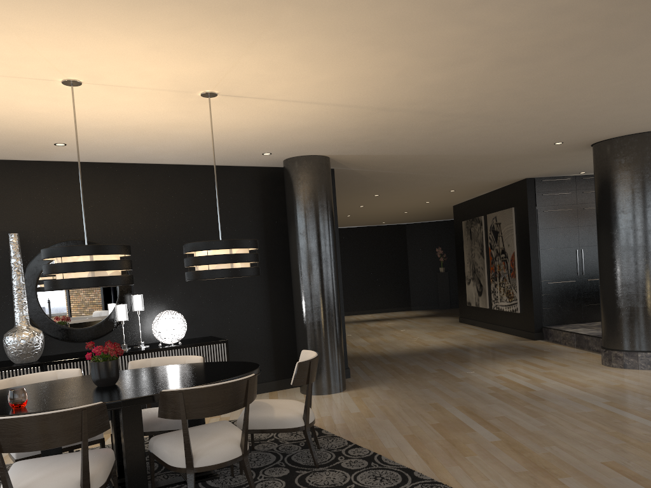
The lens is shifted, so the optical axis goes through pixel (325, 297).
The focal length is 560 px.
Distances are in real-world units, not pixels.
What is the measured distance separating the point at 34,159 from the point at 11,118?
4.82 feet

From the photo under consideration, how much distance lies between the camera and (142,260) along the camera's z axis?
20.1 feet

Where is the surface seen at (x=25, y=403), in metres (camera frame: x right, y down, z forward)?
(-1.69, 0.59, 3.16)

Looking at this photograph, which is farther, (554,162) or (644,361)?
(554,162)

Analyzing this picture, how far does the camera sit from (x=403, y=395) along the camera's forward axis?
615 cm

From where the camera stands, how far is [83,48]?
3.10 metres

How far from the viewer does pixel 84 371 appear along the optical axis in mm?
5311

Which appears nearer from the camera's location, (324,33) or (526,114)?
(324,33)

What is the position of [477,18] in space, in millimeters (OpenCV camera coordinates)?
(832, -1532, 3080)

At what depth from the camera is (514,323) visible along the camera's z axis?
33.6ft

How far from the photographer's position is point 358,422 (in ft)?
17.1

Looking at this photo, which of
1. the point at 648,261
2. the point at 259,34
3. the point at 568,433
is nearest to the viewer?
the point at 259,34

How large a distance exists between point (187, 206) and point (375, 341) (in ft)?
18.0

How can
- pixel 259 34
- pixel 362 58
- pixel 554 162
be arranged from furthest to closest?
pixel 554 162, pixel 362 58, pixel 259 34

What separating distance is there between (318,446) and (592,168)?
22.8 feet

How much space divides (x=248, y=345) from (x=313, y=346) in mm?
832

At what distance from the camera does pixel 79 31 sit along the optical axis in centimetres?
289

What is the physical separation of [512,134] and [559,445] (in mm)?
3394

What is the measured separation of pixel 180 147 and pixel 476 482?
4.07 metres

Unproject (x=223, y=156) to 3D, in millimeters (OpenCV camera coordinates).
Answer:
(-1106, -1531, 6085)

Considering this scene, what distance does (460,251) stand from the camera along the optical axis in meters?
12.8

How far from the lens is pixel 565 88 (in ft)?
14.7

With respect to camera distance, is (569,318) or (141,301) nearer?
(141,301)
